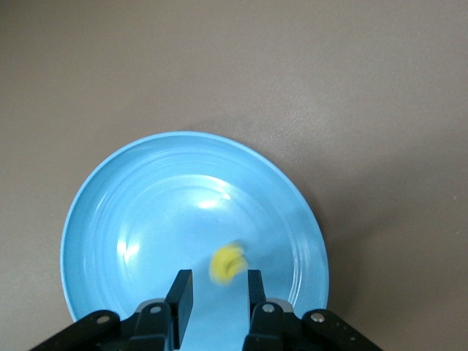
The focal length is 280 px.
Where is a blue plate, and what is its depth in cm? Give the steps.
Position in the image: (176, 195)
Endpoints: (62, 241), (322, 241)
Size in pixels = 322 - 62 = 260 px
Actual size ≈ 19.2 cm
Depth = focal length × actual size / size in pixels = 280 × 19.2 / 260 = 20.7 cm
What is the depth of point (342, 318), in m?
0.20
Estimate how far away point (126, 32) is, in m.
0.23
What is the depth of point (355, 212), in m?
0.20
